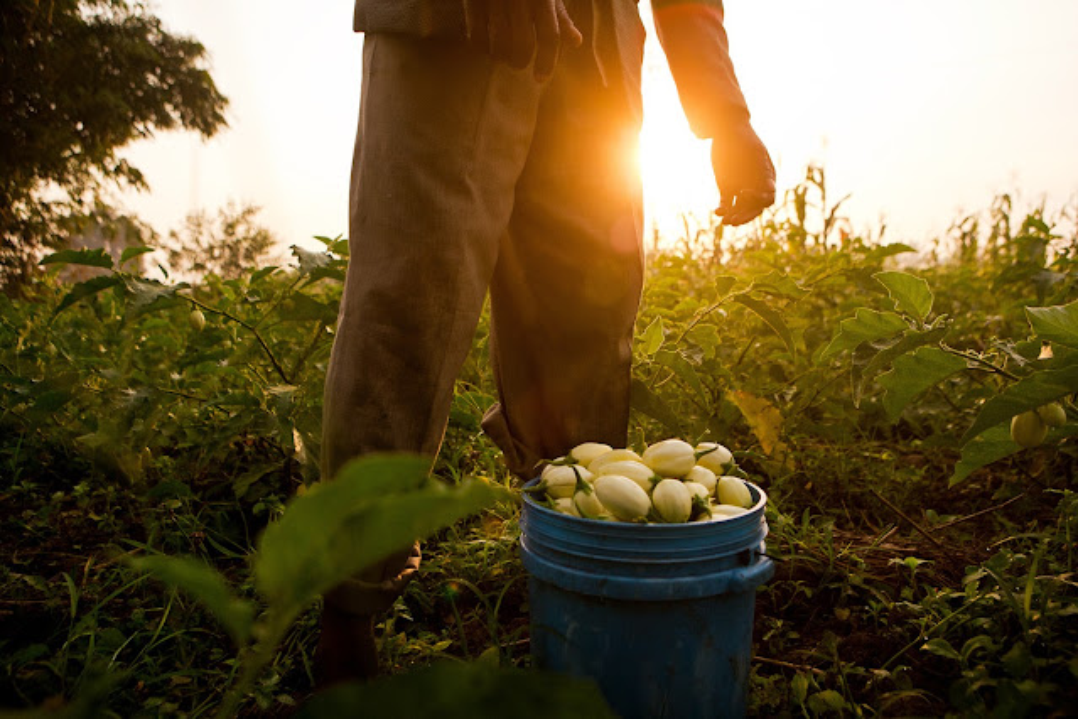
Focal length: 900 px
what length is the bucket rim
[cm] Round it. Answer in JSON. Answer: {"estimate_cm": 29}
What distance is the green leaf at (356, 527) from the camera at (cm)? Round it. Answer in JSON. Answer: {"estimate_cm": 58}
